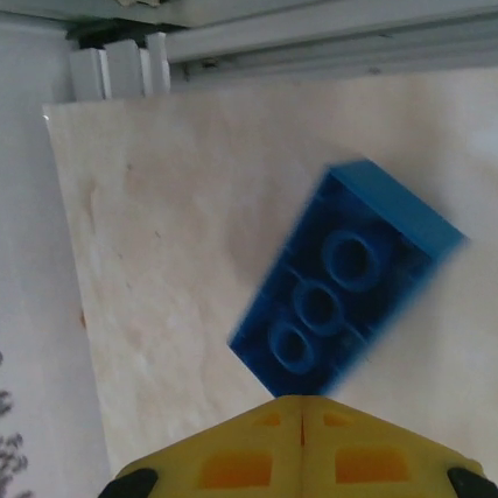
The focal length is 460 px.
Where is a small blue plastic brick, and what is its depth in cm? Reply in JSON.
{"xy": [365, 246], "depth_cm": 10.0}
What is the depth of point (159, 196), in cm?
17.3
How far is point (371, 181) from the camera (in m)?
0.10
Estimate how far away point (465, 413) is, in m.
0.12
